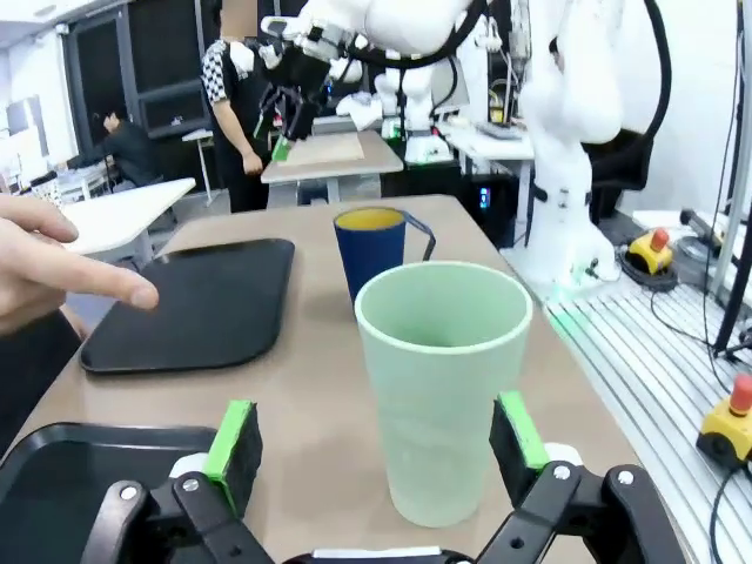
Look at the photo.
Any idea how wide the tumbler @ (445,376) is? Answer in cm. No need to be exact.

7 centimeters

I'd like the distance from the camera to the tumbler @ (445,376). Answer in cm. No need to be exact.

That's 18 centimeters.

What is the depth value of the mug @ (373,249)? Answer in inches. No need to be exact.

Maybe 17 inches.

